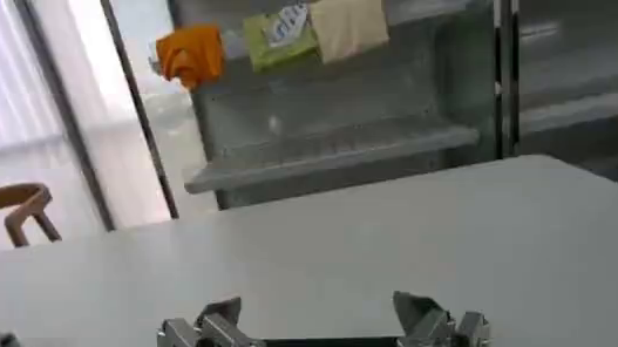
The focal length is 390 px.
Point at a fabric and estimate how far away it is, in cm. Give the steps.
Position in the image: (348, 21)
Edge pixels: (316, 33), (385, 18)
Apparent size = √((385 − 316)² + (33 − 18)²) = 71 px
True size ≈ 18.9 cm
Distance from the camera = focal length × true size / apparent size = 390 × 18.9 / 71 = 103.8 cm
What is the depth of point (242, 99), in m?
1.487
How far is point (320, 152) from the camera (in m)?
1.235
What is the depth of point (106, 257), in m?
0.582
